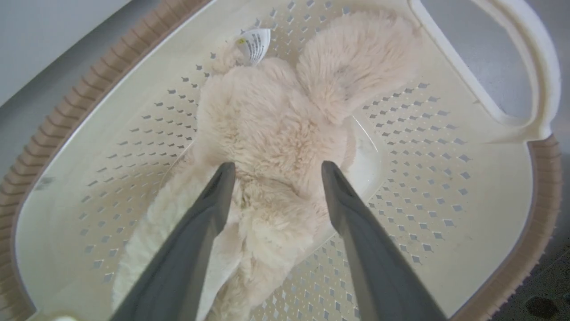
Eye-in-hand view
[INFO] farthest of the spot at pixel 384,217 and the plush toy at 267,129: the spot at pixel 384,217
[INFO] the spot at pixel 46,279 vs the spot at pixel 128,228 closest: the spot at pixel 46,279
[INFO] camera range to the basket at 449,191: 17.4 cm
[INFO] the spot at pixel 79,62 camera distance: 25.4 cm
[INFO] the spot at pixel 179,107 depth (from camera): 17.0 cm
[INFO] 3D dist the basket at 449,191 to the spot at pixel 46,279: 29.6 cm
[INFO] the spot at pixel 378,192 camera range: 25.3 cm
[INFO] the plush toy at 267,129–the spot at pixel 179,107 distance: 8.3 cm
